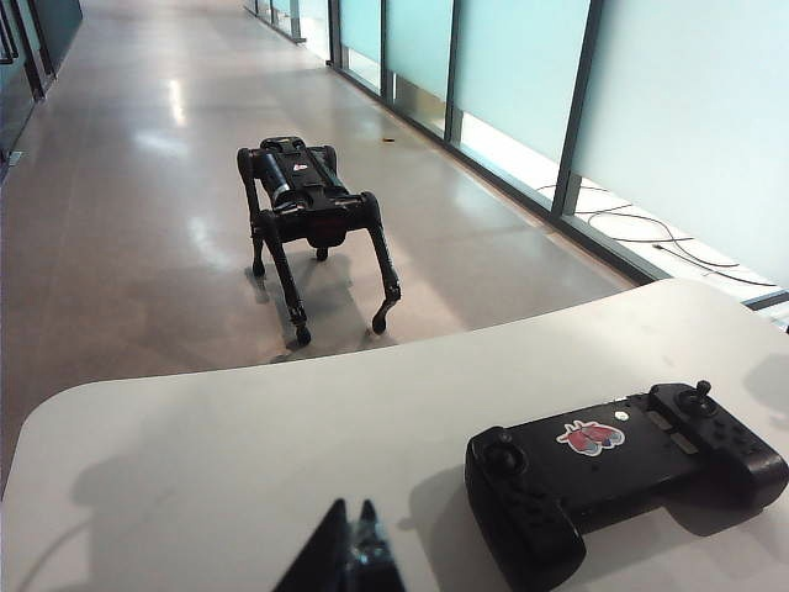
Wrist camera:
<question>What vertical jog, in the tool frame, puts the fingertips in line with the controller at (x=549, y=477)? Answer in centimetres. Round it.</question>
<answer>Down by 22 centimetres.</answer>
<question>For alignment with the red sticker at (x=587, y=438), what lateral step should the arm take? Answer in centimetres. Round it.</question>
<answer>Right by 15 centimetres.</answer>
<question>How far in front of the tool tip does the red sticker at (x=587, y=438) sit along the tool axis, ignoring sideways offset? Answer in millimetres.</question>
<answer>About 260 millimetres.</answer>
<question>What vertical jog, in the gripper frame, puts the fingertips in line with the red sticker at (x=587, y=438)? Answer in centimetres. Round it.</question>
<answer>Down by 22 centimetres.</answer>
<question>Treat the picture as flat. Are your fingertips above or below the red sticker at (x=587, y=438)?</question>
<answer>Below.</answer>
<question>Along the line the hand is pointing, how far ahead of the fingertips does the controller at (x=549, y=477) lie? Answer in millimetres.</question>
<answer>About 217 millimetres.</answer>
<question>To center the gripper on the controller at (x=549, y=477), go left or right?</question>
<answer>Right.</answer>
